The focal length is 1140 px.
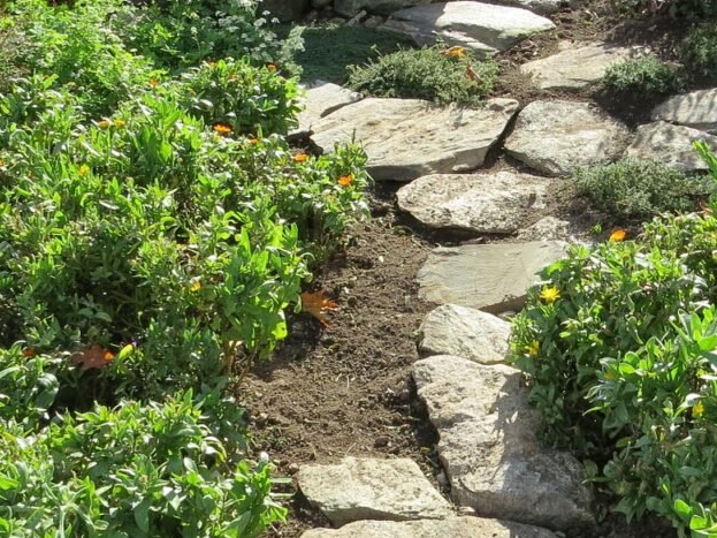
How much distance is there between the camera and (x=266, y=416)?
342 cm

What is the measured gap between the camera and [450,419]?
325 centimetres

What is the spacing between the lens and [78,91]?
4.69 m

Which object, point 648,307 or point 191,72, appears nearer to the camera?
point 648,307

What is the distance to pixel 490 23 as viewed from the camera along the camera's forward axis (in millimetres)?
5921

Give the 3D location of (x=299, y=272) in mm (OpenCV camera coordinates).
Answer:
(-163, 7, 3437)

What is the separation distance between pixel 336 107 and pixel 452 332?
76.8 inches

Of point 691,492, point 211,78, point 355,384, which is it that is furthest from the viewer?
point 211,78

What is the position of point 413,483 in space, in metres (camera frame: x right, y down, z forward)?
(0.15, 0.57, 3.11)

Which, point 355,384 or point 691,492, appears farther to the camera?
point 355,384

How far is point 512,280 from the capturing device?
3.90m

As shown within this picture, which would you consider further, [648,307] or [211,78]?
[211,78]

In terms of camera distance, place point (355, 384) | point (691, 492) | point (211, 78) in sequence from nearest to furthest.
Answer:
point (691, 492) < point (355, 384) < point (211, 78)

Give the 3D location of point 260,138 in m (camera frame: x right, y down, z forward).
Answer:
(-0.37, -0.51, 4.55)

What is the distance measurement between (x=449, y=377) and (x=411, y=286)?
0.66 metres

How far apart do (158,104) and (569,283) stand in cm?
172

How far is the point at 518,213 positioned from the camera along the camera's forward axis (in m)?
4.34

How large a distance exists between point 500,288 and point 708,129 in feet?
4.46

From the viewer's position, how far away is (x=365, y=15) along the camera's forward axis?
6.32m

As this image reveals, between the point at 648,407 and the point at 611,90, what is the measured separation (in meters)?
2.74

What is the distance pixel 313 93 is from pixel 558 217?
1620 mm

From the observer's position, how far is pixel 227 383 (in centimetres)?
313

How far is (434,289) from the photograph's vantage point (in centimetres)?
394
